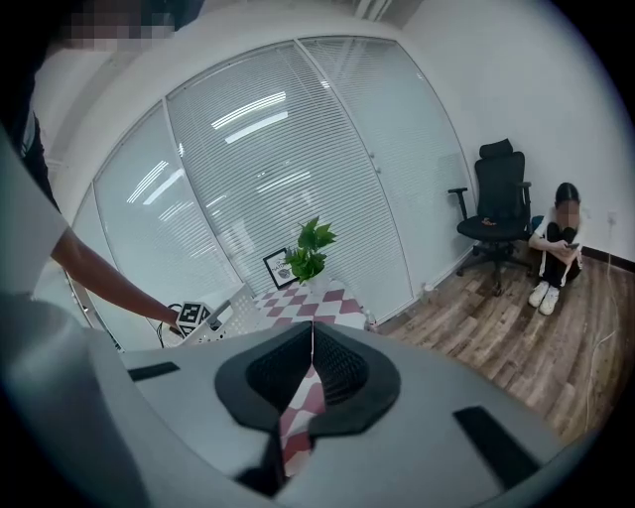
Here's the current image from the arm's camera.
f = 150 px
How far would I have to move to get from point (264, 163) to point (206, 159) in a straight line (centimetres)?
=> 38.0
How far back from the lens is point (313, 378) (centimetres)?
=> 27.5
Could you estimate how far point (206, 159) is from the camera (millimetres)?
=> 718
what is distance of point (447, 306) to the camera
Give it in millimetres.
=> 918
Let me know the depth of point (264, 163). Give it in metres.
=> 0.778
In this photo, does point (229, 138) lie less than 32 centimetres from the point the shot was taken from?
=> no
